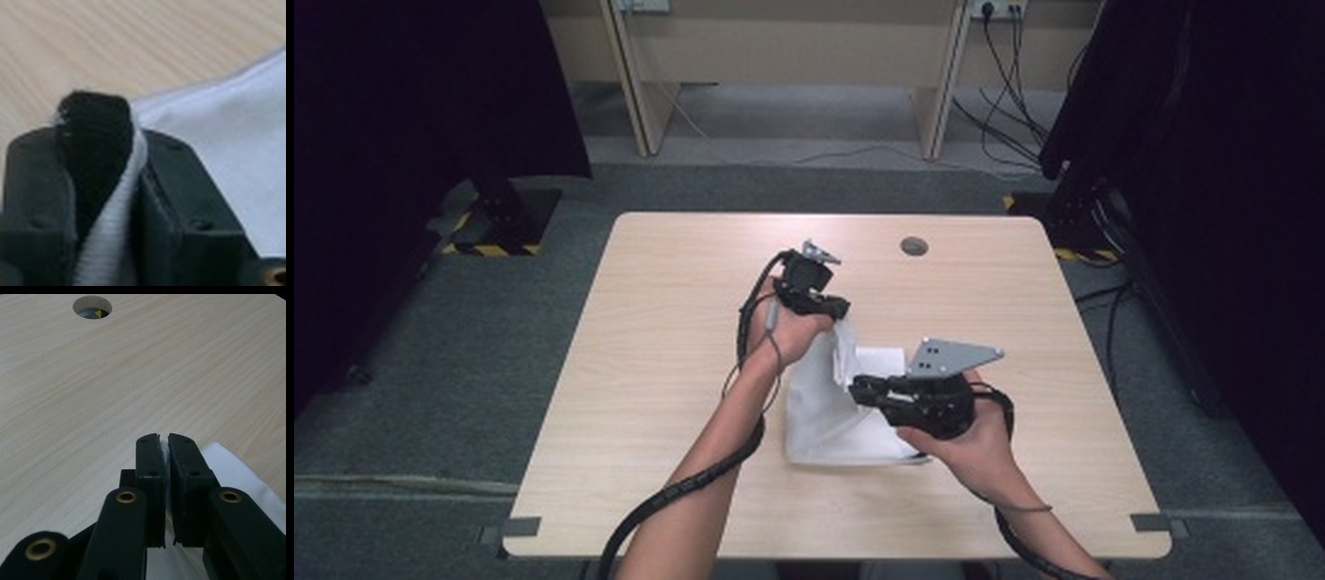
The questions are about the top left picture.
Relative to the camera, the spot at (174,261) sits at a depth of 0.078 metres.
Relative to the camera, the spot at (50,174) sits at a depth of 0.090 metres.
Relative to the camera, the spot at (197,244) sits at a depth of 0.077 metres.
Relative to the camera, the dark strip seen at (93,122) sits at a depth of 0.101 metres.
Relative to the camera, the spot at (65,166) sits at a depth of 0.095 metres.
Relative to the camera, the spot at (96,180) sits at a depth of 0.096 metres.
